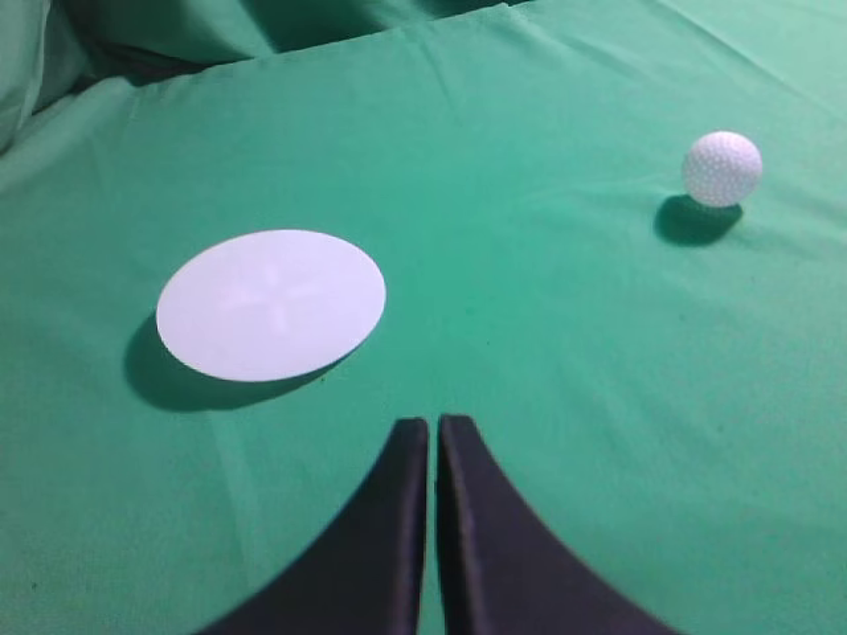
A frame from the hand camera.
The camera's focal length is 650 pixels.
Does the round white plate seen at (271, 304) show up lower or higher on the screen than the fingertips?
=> higher
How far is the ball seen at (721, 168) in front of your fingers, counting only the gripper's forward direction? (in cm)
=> 24.9 centimetres
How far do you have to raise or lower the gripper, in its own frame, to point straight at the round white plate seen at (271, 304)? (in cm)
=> down 5.7 centimetres
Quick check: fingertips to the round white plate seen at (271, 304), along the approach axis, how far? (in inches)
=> 8.7 inches
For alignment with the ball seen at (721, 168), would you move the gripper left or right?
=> right
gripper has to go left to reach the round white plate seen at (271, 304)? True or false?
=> true
